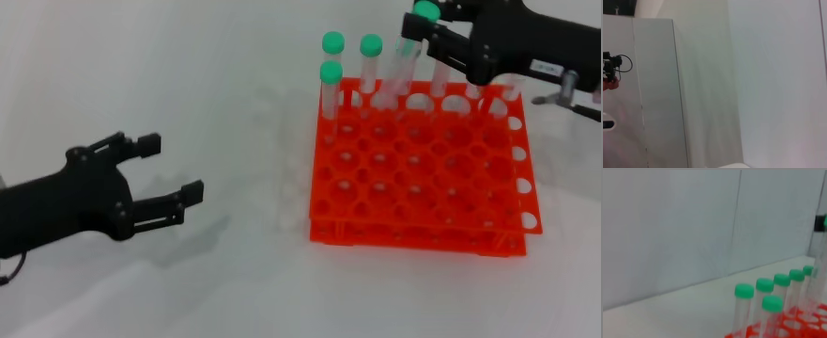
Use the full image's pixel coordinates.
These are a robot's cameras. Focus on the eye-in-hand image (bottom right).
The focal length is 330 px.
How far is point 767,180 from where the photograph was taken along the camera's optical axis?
750 mm

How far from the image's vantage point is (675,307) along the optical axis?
55.2cm

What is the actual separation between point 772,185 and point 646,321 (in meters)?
0.449

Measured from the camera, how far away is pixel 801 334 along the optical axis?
1.326 feet

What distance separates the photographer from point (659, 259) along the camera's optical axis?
0.580 m

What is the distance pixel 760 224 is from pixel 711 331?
361 mm

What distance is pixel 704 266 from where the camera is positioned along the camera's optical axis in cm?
67.1

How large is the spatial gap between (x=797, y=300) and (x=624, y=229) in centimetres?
28.1

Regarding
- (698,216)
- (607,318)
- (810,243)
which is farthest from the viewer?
(810,243)

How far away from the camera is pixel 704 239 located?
0.650 m

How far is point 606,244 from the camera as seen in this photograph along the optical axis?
498mm

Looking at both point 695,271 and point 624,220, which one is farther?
point 695,271

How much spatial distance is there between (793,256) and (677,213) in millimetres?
471

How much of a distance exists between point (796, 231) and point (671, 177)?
1.557ft

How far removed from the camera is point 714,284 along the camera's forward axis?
0.673 meters

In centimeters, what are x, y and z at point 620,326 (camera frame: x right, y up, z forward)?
(-13.6, -10.5, 47.3)

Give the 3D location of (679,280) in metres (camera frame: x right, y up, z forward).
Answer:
(-0.068, -0.051, 0.629)

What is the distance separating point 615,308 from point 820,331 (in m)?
0.314

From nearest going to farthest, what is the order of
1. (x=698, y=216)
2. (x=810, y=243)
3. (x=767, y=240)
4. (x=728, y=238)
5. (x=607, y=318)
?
(x=607, y=318) → (x=698, y=216) → (x=728, y=238) → (x=767, y=240) → (x=810, y=243)

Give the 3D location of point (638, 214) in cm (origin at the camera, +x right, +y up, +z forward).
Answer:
(-12.0, 6.2, 52.4)

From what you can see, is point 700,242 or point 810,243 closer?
point 700,242

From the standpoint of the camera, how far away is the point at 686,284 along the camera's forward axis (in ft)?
2.116

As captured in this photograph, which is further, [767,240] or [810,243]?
[810,243]
